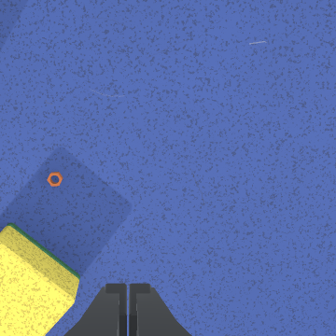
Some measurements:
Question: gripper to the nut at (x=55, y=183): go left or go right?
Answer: Left.

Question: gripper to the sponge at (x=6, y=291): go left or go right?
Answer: Left.

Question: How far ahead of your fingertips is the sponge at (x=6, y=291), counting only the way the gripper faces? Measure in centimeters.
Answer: 13.1 centimeters.

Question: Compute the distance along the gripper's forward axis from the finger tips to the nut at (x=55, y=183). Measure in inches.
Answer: 6.6 inches.

